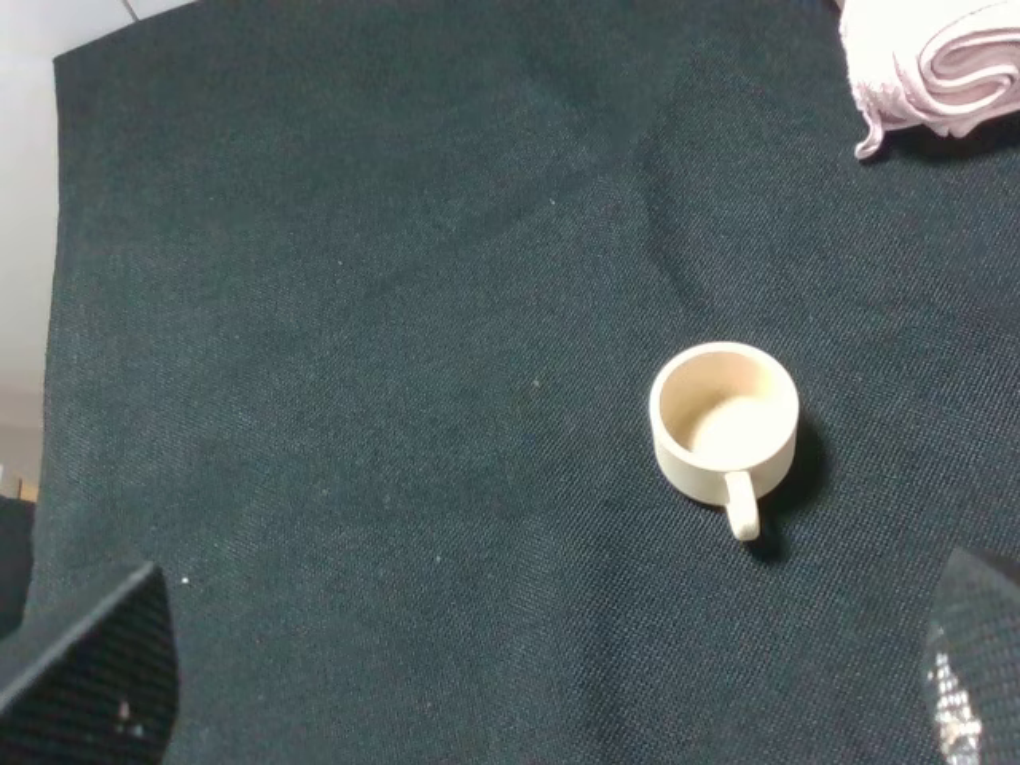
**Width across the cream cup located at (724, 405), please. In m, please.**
about 0.056 m

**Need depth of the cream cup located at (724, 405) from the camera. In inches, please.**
about 15.7 in

